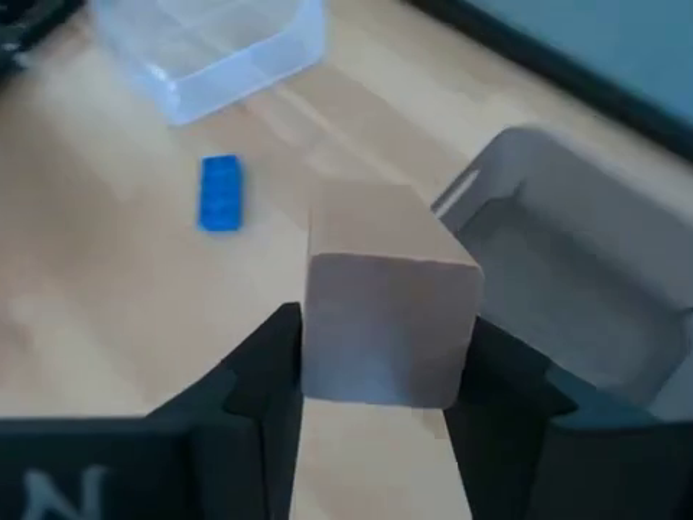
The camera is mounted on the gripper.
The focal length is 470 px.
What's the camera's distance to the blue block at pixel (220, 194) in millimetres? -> 389
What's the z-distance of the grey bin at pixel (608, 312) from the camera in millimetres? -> 347
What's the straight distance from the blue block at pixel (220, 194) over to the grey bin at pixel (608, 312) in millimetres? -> 312
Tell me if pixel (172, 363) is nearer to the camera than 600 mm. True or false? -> True
